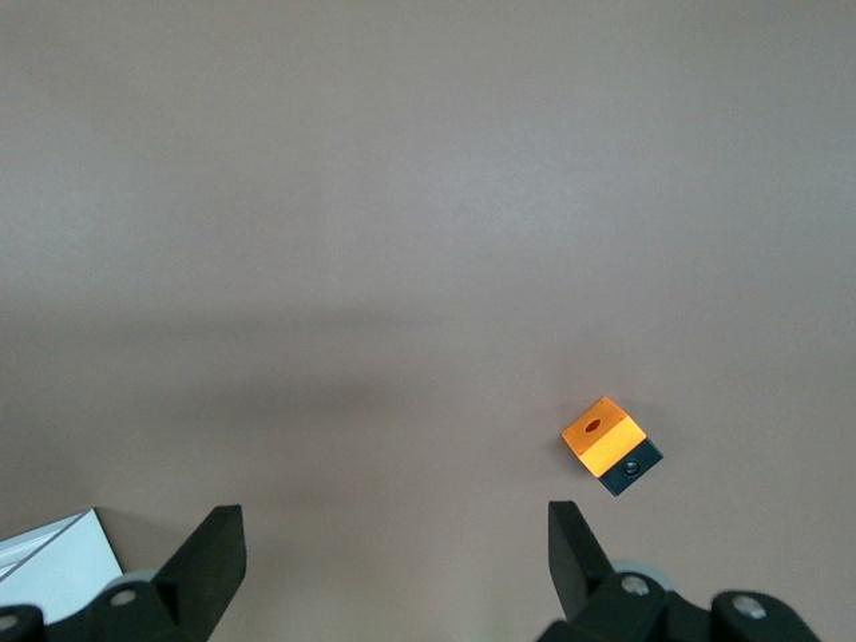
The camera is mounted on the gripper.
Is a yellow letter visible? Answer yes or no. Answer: no
